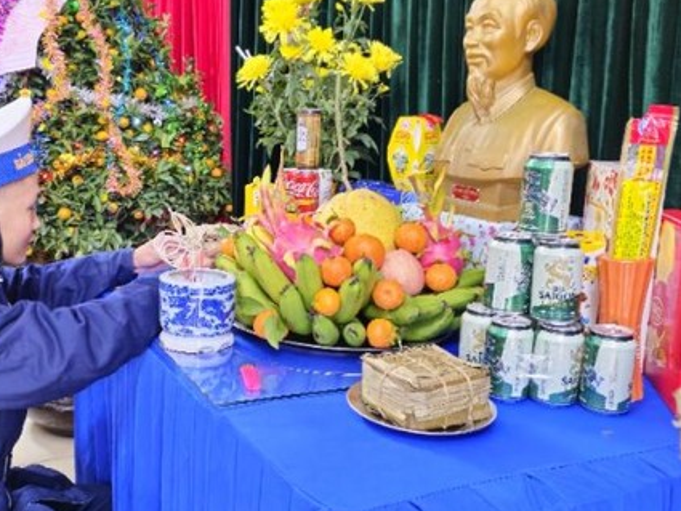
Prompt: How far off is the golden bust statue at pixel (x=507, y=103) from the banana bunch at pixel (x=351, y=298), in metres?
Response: 0.60 m

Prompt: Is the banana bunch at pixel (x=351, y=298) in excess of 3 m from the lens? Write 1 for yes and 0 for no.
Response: 0

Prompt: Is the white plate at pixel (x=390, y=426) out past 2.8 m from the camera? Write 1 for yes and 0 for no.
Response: 0

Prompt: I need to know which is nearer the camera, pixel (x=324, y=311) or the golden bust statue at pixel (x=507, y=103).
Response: pixel (x=324, y=311)

